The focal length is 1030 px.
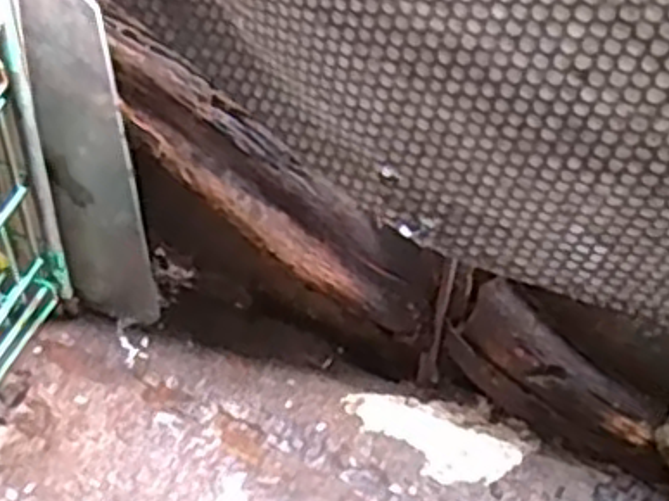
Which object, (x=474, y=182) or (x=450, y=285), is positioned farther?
(x=450, y=285)

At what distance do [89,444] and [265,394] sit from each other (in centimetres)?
20.1

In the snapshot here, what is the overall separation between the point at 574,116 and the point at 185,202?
76.0 centimetres

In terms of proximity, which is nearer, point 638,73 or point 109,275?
point 638,73

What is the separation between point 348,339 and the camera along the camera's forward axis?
3.924 feet

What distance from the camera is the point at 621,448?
1.081 meters

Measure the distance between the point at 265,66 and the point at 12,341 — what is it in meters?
0.524

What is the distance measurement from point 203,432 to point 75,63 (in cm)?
42.1

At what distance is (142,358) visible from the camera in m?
1.178

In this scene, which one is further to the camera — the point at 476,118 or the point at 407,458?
the point at 407,458

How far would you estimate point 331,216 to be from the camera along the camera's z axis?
1001 mm

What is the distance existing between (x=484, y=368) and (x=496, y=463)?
0.356 ft

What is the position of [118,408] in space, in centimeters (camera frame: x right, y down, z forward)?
(-24.0, 17.6, 112.9)

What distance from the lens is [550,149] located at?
584 mm

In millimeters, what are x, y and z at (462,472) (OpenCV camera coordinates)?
(137, 238, 1100)

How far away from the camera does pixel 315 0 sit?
1.990 feet

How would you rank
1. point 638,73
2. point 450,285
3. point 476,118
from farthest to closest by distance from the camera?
point 450,285 > point 476,118 > point 638,73

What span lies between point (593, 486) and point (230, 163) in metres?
0.513

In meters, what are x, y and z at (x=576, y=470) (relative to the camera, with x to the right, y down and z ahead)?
(0.259, 0.237, 1.104)

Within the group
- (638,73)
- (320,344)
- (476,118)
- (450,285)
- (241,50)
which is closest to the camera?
(638,73)

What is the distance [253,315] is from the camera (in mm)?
1227

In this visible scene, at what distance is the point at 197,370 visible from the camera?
117.1 cm

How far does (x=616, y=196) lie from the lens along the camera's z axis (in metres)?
0.591
